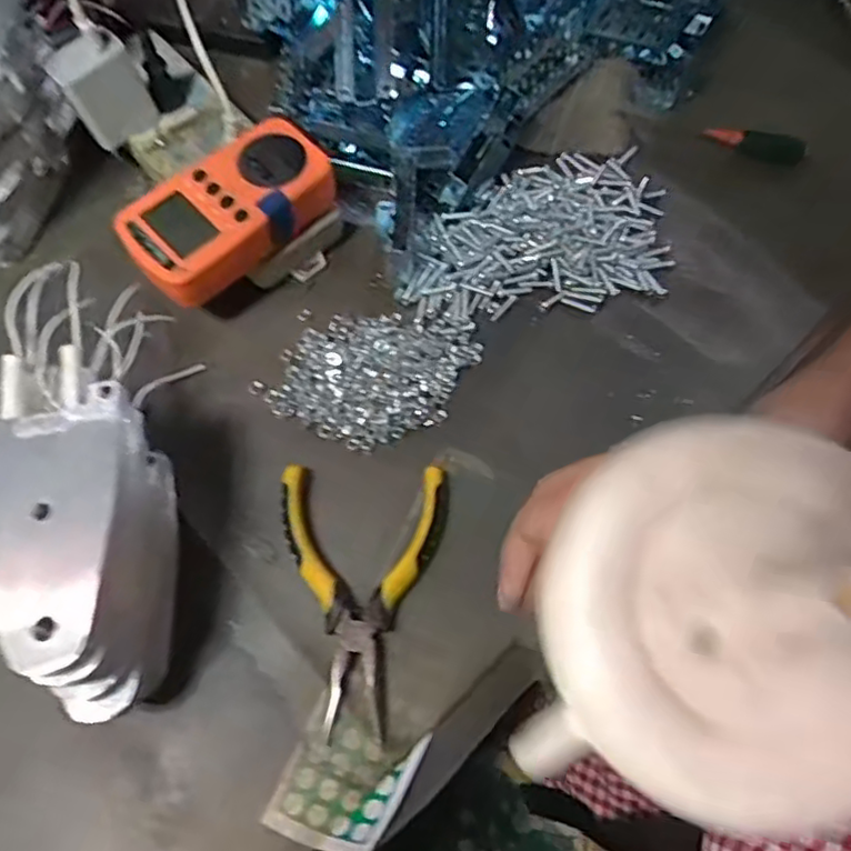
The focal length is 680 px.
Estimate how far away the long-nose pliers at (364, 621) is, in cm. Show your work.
Edges: (439, 465), (327, 742)
Physical size across the view: about 16.5 cm
Size in the image = sqrt((439 - 327)^2 + (742 - 465)^2) = 299 px
Depth = focal length * physical size / size in the image = 680 * 16.5 / 299 = 37.5 cm
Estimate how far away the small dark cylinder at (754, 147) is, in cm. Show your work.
Edges: (701, 134), (806, 149)
Physical size across the view: about 8.0 cm
Size in the image = sqrt((806 - 701)^2 + (149 - 134)^2) = 106 px
Depth = focal length * physical size / size in the image = 680 * 8.0 / 106 = 51.3 cm
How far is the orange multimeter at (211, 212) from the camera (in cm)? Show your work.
Edges: (140, 271), (321, 147)
Physical size across the view: about 13.5 cm
Size in the image = sqrt((321 - 140)^2 + (271 - 147)^2) = 219 px
Depth = focal length * physical size / size in the image = 680 * 13.5 / 219 = 41.9 cm
